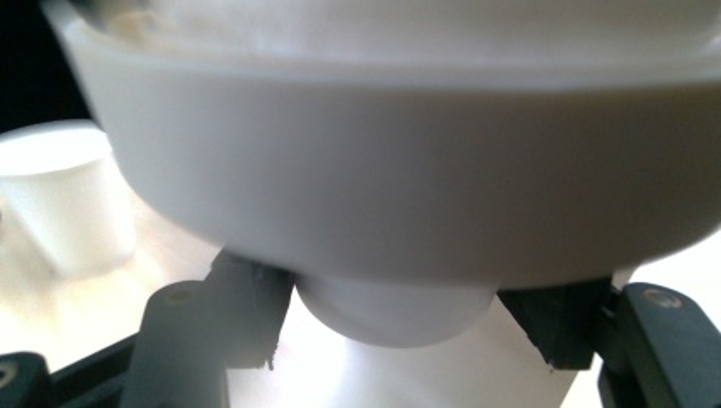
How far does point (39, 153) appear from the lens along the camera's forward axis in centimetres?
24.9

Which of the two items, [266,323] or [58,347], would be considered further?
[58,347]

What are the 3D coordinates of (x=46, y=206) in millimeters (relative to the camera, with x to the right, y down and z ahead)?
(-200, 2, 234)

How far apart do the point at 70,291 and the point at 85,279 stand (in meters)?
0.012

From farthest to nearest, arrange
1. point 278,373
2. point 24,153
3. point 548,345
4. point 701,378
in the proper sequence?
1. point 24,153
2. point 278,373
3. point 548,345
4. point 701,378

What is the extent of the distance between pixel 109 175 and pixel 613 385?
0.292 metres

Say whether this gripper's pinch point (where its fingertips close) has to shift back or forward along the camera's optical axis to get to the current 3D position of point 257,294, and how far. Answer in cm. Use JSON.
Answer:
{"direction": "back", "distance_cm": 3.9}

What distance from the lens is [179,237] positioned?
0.312 meters

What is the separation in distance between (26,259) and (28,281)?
3.2 centimetres

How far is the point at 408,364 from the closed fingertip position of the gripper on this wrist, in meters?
0.103

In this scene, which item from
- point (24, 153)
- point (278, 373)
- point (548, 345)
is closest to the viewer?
point (548, 345)

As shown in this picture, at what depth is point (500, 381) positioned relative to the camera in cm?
15.8

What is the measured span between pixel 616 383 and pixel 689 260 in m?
0.322

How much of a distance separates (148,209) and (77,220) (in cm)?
10.5

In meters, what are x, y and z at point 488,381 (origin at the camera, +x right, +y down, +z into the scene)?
(0.056, 0.077, 0.160)

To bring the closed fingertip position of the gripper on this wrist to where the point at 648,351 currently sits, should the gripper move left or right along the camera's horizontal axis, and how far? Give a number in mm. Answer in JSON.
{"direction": "right", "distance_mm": 33}

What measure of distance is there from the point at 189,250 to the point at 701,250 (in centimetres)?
42.6

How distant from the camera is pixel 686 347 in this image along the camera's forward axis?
0.176 feet

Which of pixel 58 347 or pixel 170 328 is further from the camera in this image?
pixel 58 347

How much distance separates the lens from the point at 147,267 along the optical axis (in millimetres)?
280

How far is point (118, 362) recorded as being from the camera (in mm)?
61

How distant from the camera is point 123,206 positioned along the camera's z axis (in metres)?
0.274

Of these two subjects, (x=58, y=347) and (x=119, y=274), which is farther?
(x=119, y=274)

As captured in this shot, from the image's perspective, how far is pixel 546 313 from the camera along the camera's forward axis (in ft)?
0.248

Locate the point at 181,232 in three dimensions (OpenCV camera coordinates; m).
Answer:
(-0.155, 0.025, 0.319)

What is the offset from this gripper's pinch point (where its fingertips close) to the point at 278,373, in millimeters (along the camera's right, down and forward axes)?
(-55, 89, 94)

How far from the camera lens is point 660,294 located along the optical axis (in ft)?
0.212
